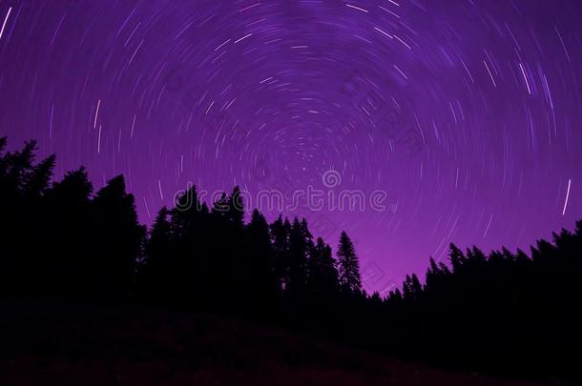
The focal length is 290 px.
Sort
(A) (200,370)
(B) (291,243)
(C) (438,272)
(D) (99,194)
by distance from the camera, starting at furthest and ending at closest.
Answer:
(C) (438,272) → (B) (291,243) → (D) (99,194) → (A) (200,370)

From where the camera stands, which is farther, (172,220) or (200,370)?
(172,220)

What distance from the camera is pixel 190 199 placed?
36281mm

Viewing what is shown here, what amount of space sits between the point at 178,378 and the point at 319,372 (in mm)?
6202

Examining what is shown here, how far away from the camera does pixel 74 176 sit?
32000mm

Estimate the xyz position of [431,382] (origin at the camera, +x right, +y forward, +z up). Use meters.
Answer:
(6.32, 12.84, -8.52)

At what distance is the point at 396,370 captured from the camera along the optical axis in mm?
15281

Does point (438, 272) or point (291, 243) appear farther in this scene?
point (438, 272)

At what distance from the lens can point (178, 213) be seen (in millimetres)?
35719

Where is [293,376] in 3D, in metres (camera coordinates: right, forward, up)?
(0.10, 11.99, -7.72)

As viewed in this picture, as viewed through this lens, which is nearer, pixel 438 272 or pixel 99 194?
pixel 99 194

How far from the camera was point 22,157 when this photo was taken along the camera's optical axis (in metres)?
35.3

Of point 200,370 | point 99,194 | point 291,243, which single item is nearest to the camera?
point 200,370

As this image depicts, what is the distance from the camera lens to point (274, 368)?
13211 millimetres

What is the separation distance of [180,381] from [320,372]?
622cm

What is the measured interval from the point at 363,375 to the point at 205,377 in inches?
286

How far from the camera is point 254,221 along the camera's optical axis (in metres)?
39.8

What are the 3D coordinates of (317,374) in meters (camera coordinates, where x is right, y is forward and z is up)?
(1.17, 12.78, -8.10)

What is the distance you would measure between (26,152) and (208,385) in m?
41.3

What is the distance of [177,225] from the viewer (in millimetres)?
35031

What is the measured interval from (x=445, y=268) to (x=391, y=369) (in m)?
67.7

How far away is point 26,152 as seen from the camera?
35.8m

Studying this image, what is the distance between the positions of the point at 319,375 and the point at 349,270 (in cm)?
3952
